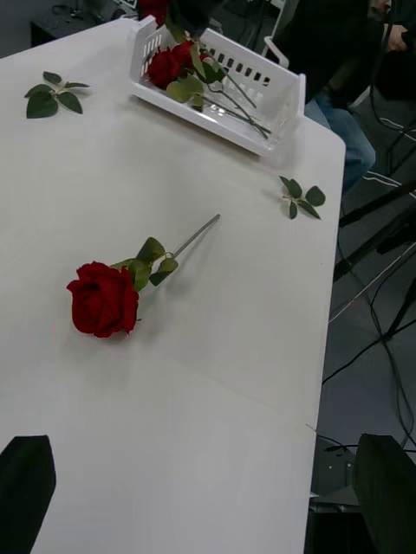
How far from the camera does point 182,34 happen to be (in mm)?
579

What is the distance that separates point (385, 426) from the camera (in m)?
1.418

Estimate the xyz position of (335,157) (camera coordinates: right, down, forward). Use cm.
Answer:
(34.7, -32.2, 90.4)

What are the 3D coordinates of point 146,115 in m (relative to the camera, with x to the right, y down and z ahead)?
(-0.123, -0.331, 0.691)

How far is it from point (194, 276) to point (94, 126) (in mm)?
350

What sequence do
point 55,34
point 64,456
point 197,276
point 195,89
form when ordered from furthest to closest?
point 55,34 → point 195,89 → point 197,276 → point 64,456

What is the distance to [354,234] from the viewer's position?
2201mm

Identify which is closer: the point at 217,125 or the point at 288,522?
the point at 288,522

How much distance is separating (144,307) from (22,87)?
486mm

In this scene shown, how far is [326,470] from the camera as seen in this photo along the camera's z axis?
88.2cm

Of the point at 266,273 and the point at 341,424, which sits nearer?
the point at 266,273

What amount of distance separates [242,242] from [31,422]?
39.0 cm

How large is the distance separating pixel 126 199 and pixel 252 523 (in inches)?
17.71

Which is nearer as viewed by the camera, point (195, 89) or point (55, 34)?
point (195, 89)

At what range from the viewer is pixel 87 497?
11.74 inches

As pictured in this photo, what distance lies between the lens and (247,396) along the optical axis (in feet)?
1.345

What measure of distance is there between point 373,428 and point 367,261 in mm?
1019

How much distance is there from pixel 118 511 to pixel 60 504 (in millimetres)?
50

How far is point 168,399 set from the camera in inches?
14.73

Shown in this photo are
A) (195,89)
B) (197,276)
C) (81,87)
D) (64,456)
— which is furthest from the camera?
(195,89)

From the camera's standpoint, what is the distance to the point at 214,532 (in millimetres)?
316

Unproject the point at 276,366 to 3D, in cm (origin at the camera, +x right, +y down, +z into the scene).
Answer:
(9.2, 11.9, 44.9)

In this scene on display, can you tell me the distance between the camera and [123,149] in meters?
0.602
